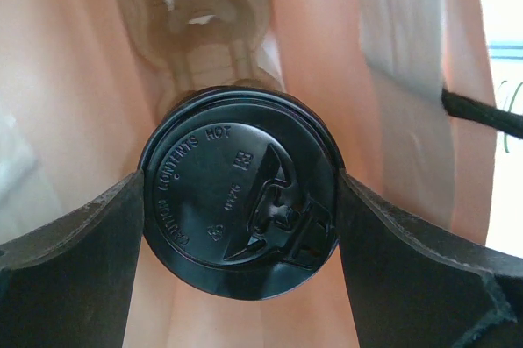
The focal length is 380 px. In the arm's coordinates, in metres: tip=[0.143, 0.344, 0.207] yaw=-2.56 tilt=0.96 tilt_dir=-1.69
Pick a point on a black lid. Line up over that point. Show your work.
Black lid: at (242, 159)
Spot straight below the gripper: (240, 180)
Offset right in the picture ≈ -0.005 m
Offset up in the picture ≈ 0.011 m
Picture right, in the arm's axes = (cos(yaw), sin(yaw)) = (cos(-2.56), sin(-2.56)) = (-0.836, -0.549)
Picture up, in the arm's axes = (-sin(yaw), cos(yaw)) = (0.549, -0.836)
Move = offset right * picture right + offset up * picture up = -0.005 * (-0.836, -0.549) + 0.011 * (0.549, -0.836) = (0.010, -0.006) m
New position = tip + move = (0.143, 0.344) + (0.010, -0.006) = (0.153, 0.338) m
Length of the move = sqrt(0.010^2 + (-0.006)^2) = 0.012 m
Lined up before moving (within 0.02 m)? 0.012 < 0.02, so yes
